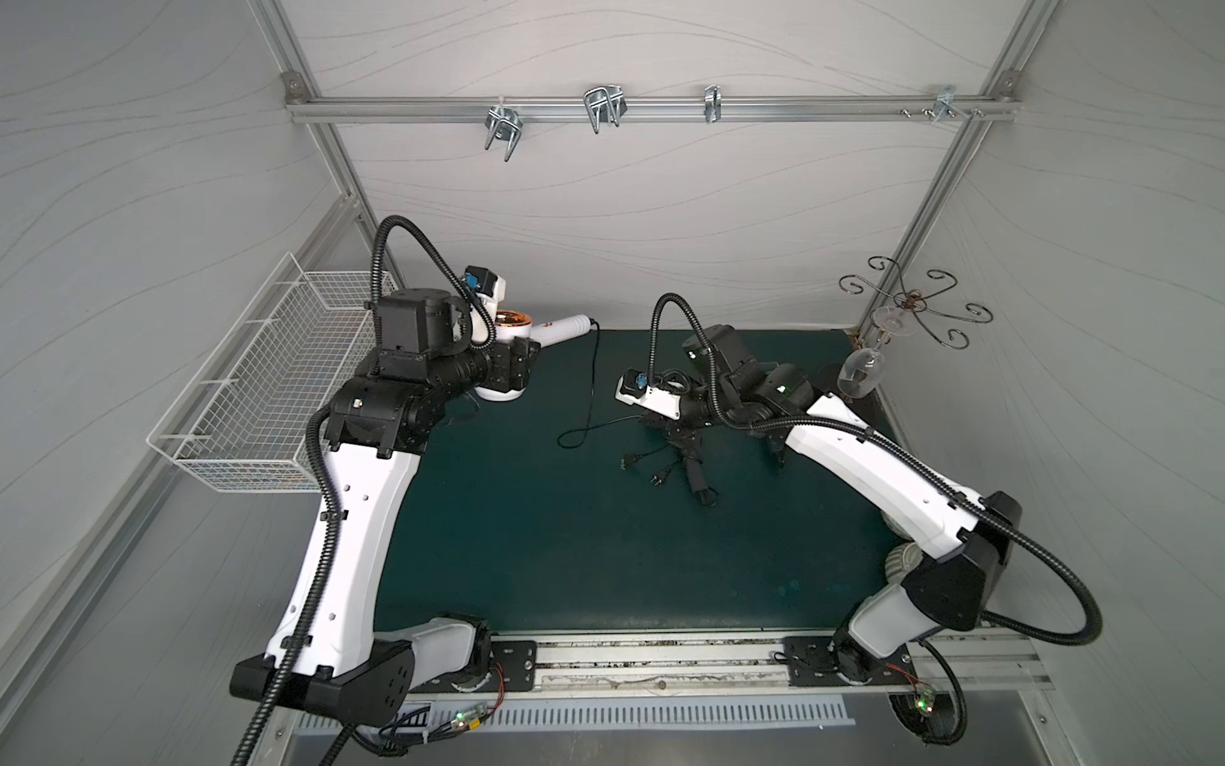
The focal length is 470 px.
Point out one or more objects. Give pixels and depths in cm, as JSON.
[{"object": "grey dryer black cord", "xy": [658, 480], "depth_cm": 95.5}, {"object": "white dryer black cord", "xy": [558, 553], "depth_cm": 86.0}, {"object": "black ornate jewelry stand", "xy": [906, 313], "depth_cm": 85.2}, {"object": "aluminium top rail", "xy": [1005, 108], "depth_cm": 80.4}, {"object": "white slotted cable duct", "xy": [501, 714], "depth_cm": 71.0}]
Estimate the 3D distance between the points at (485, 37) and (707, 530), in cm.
95.4
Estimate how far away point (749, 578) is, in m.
0.84
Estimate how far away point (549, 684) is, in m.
0.73
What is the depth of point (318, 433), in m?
0.41
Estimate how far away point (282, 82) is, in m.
0.78
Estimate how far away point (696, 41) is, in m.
0.77
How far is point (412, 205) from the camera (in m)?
0.99
